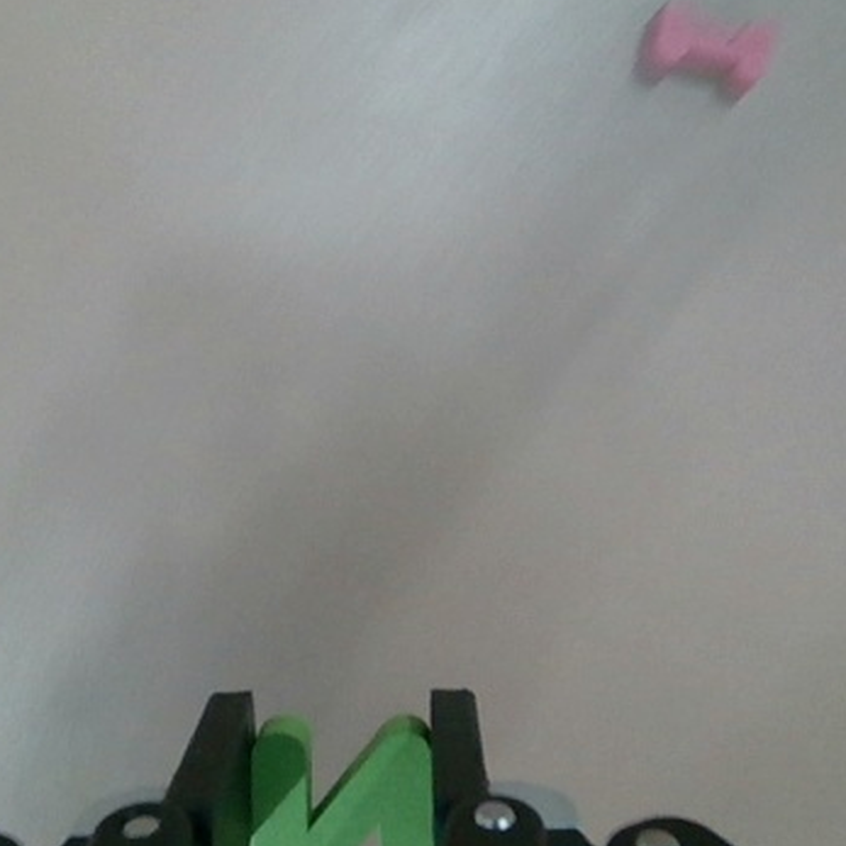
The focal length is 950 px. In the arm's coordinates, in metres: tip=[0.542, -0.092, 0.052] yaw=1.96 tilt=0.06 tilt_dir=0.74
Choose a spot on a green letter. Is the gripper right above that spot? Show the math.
Green letter: pixel (335, 817)
Spot straight below the gripper: (341, 737)
Offset right in the picture ≈ -0.001 m
Offset up in the picture ≈ -0.004 m
Picture right, in the arm's axes = (cos(yaw), sin(yaw)) = (cos(1.96), sin(1.96)) = (-0.379, 0.925)
Picture up, in the arm's axes = (-sin(yaw), cos(yaw)) = (-0.925, -0.379)
Move = offset right × picture right + offset up × picture up = -0.001 × (-0.379, 0.925) + (-0.004) × (-0.925, -0.379) = (0.004, 0.001) m
Goal = tip + move = (0.542, -0.092) + (0.004, 0.001) = (0.546, -0.091) m
Distance to move = √(0.004² + 0.001²) = 0.004 m
Lined up (within 0.02 m)? 0.004 < 0.02, so yes
